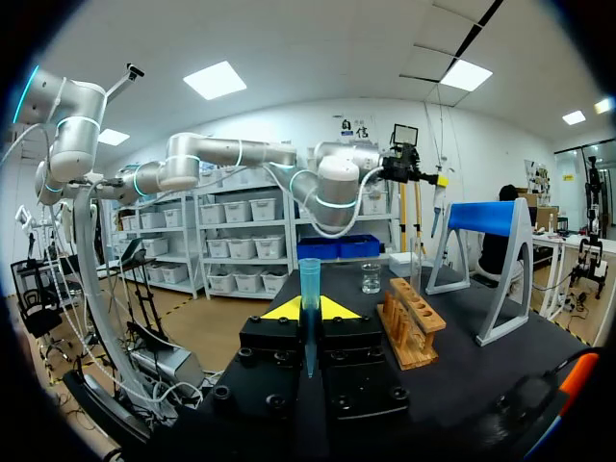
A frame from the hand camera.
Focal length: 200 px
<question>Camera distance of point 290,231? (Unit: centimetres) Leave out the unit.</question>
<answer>210.0</answer>
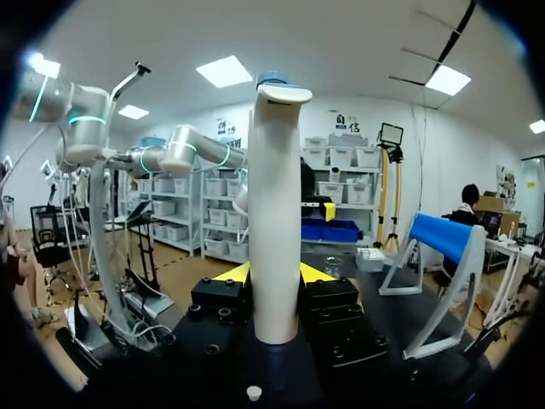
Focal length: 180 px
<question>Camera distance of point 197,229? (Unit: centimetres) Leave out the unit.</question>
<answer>272.7</answer>
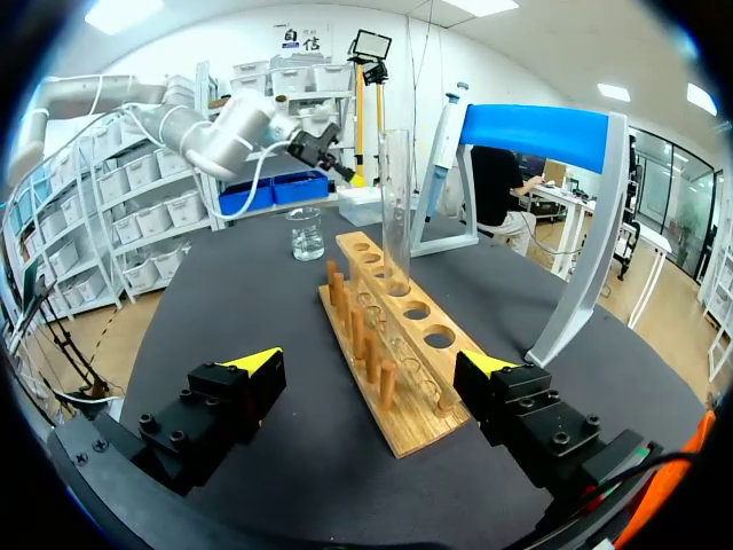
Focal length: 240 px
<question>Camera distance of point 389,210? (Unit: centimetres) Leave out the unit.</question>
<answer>16.3</answer>
